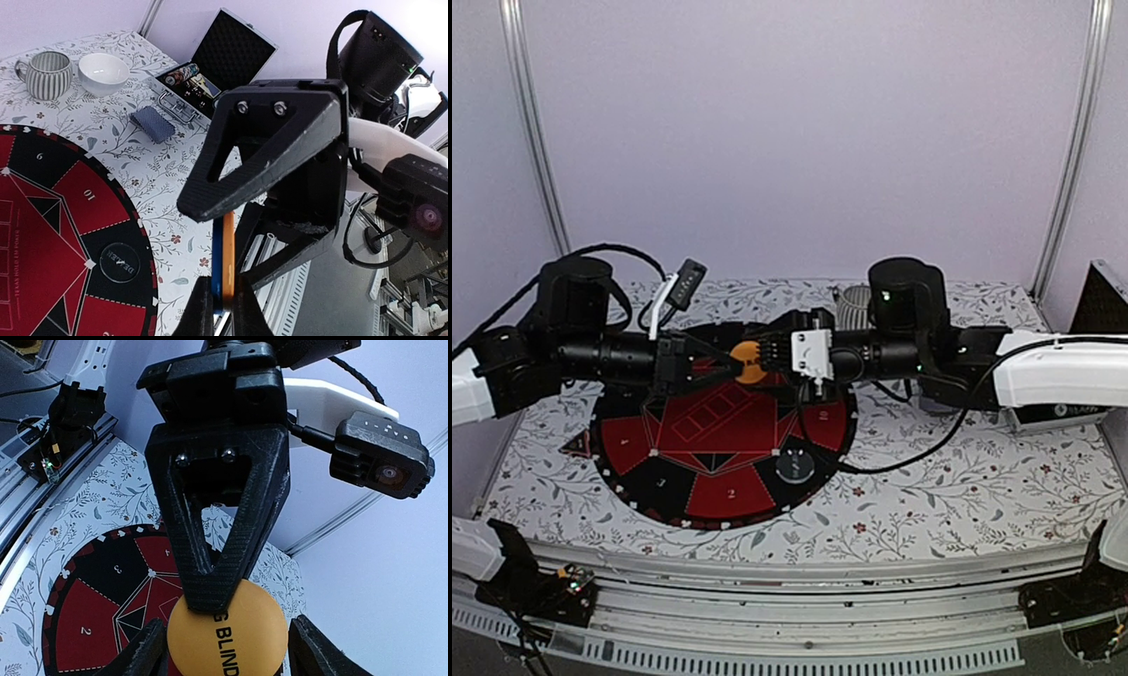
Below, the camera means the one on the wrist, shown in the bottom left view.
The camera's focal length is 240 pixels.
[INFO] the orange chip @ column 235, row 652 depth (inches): 3.0
